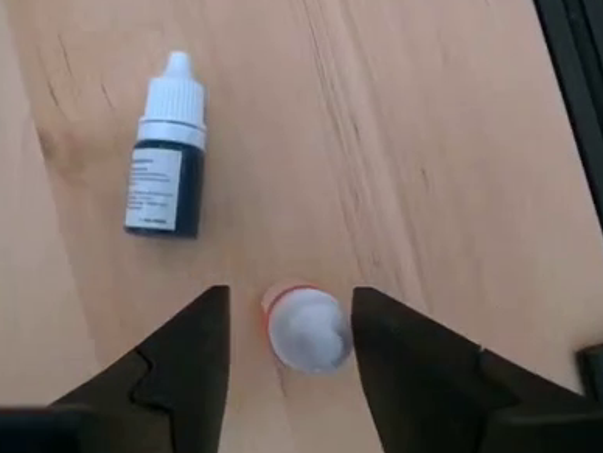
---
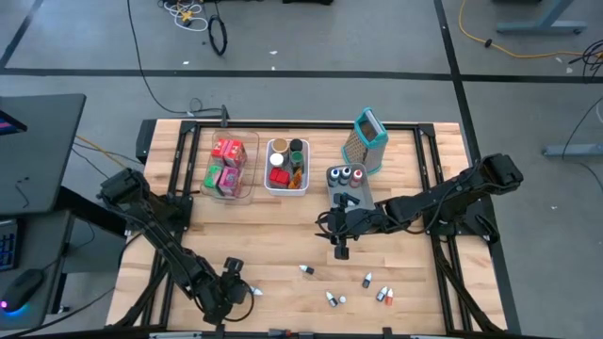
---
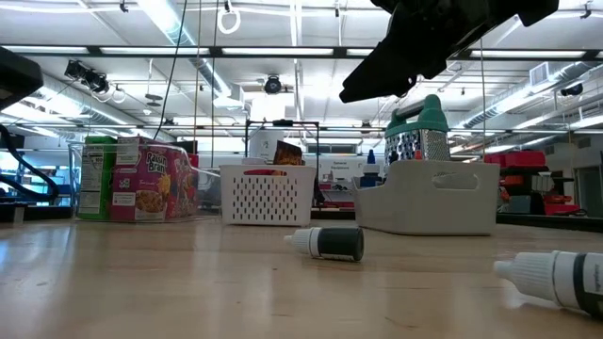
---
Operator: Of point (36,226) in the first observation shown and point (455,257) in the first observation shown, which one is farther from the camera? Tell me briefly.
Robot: The farther one is point (455,257) in the first observation shown.
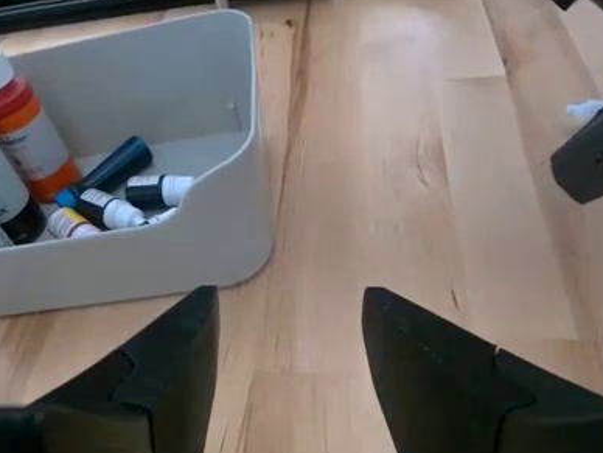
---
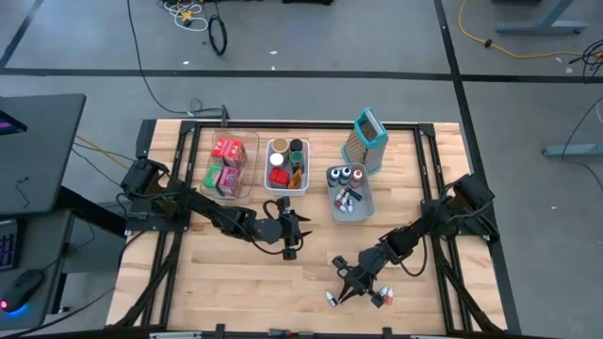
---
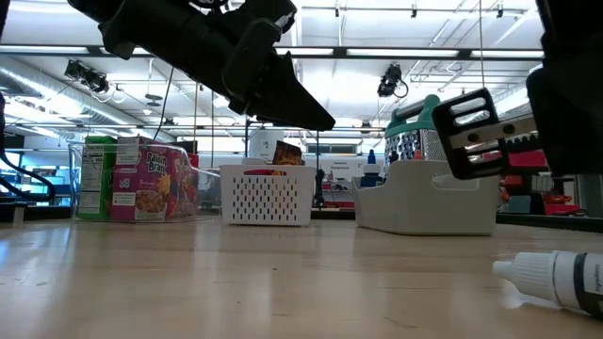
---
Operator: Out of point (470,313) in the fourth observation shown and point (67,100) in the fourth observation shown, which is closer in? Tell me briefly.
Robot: Point (470,313) in the fourth observation shown, by the look of it.
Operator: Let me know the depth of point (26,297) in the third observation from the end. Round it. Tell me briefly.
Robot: It's about 9 inches away.
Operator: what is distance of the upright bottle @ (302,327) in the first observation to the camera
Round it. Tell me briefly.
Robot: Looks like 4 inches.
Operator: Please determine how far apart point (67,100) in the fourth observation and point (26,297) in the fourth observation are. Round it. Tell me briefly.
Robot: About 5 inches, straight-line.
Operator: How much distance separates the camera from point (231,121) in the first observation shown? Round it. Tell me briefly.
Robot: It's 6 inches away.
